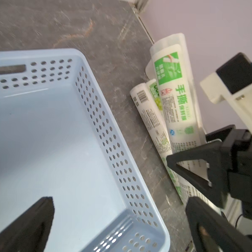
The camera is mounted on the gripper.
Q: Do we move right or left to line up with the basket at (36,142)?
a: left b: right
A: a
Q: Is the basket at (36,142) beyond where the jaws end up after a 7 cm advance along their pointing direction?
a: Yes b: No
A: a
